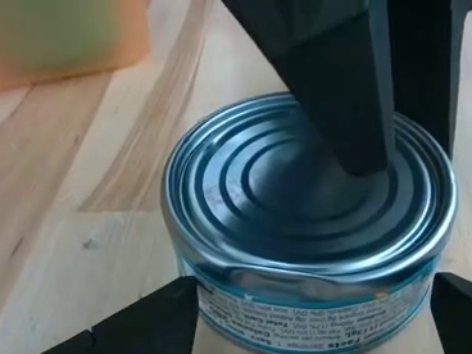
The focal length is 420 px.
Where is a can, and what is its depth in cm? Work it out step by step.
Position in the image: (308, 243)
Edges: (162, 203), (439, 254)
Span in pixels = sqrt((439 - 162)^2 + (254 - 203)^2) = 282 px
Actual span: about 7.1 cm
Depth = focal length * actual span / span in pixels = 420 * 7.1 / 282 = 10.6 cm
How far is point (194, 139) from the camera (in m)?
0.124
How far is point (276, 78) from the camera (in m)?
0.222
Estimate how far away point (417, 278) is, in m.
0.103
